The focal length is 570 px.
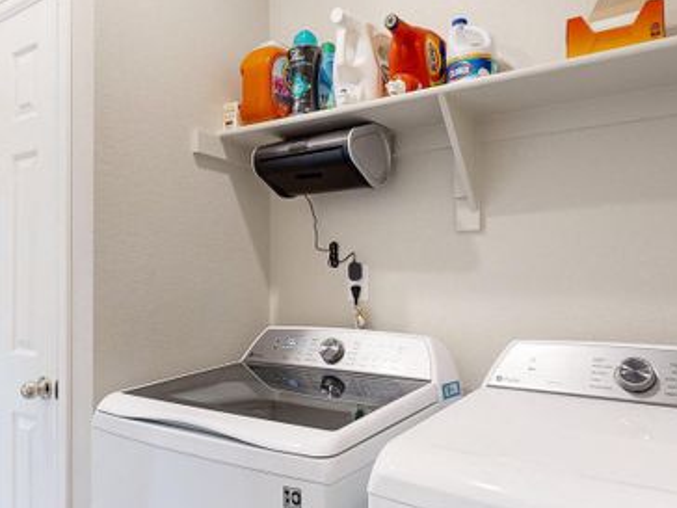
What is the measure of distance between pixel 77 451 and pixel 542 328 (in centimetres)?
131

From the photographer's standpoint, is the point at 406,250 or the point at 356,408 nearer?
the point at 356,408

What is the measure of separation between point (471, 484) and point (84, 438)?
3.67ft

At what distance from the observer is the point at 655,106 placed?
4.76ft

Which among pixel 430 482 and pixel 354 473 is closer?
pixel 430 482

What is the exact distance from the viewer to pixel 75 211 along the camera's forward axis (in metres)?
1.53

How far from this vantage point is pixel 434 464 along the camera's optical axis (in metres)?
0.85

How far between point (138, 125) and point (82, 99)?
0.16m

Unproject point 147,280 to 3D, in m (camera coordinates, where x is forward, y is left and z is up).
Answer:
(1.62, 0.56, -0.08)

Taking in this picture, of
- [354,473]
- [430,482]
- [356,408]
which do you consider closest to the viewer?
[430,482]

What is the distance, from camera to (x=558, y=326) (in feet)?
5.06

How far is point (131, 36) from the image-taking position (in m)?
1.62

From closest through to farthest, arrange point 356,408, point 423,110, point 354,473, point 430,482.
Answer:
1. point 430,482
2. point 354,473
3. point 356,408
4. point 423,110

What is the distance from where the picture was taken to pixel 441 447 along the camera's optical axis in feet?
2.93

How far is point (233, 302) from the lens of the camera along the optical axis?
189 centimetres

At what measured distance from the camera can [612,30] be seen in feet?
4.42

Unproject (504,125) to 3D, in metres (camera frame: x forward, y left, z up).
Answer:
(1.65, -0.46, 0.36)

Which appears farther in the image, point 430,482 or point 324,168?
point 324,168

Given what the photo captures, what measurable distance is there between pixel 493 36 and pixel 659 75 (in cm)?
48

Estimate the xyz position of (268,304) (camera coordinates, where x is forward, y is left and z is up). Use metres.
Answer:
(2.05, 0.26, -0.19)

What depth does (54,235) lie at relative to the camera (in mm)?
1572

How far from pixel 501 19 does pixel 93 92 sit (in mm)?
1150

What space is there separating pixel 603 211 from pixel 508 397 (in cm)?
57
